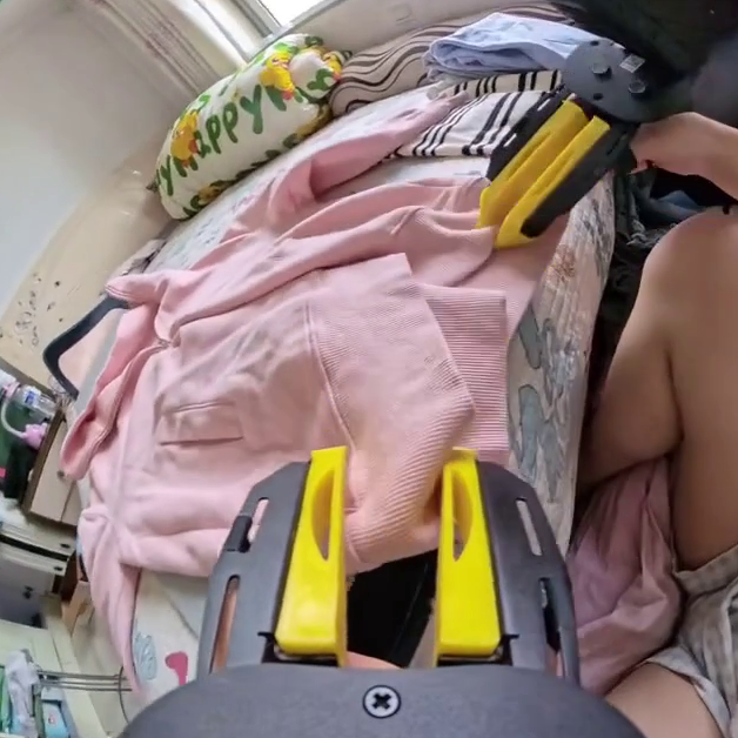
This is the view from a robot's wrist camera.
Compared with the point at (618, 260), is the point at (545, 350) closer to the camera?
yes
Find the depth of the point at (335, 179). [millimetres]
534 mm
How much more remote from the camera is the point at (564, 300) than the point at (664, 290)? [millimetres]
85 mm
